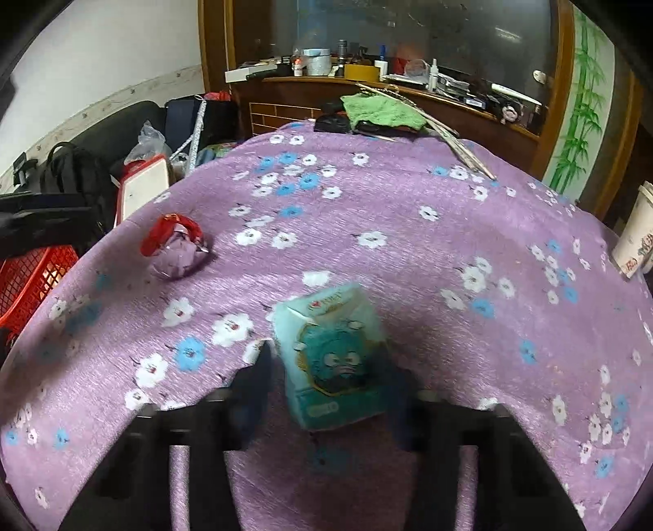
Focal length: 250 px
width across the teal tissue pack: 45 millimetres
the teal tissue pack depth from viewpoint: 123 millimetres
